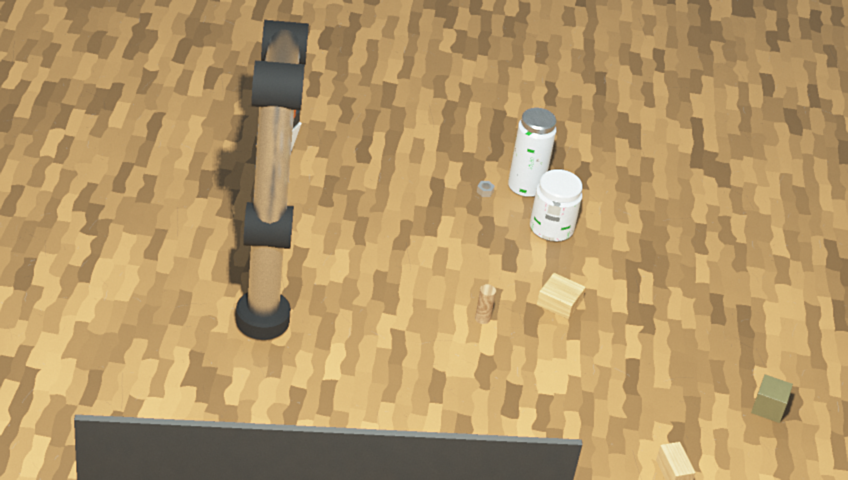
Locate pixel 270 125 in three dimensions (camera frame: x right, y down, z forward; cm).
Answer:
(-21.3, -15.9, 232.5)

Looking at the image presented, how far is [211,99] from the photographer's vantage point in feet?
9.754

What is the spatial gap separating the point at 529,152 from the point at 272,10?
26.65 inches

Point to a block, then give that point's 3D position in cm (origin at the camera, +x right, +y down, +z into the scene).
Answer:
[561,296], at (21.7, 8.9, 264.9)

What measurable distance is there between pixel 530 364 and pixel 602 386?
0.376ft

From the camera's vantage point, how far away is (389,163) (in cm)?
289.5

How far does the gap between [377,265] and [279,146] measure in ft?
1.363

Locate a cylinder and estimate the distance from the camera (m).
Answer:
[485, 304], 2.599 m

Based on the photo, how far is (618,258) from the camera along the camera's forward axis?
277.7 cm

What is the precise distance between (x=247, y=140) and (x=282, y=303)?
44.0cm

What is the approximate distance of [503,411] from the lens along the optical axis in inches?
98.23

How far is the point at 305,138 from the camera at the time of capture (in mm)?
2921

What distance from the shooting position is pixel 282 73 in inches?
90.12

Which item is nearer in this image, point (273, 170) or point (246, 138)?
point (273, 170)

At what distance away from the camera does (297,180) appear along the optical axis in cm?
283.5

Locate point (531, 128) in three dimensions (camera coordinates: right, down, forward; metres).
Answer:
(0.178, -0.184, 2.771)

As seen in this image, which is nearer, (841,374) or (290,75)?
(290,75)

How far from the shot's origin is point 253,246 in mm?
2454

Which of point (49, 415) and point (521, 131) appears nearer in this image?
point (49, 415)
